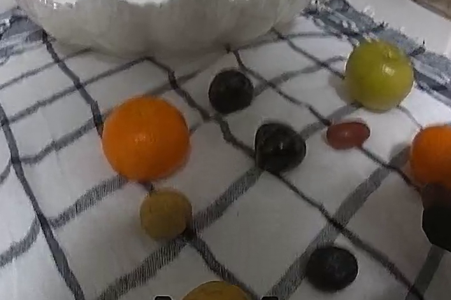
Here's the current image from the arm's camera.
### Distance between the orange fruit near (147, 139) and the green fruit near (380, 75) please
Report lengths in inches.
6.0 inches

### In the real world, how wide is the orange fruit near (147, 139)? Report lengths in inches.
1.7 inches

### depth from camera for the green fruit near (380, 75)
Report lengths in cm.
22.4 centimetres

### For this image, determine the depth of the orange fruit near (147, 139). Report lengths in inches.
7.1 inches

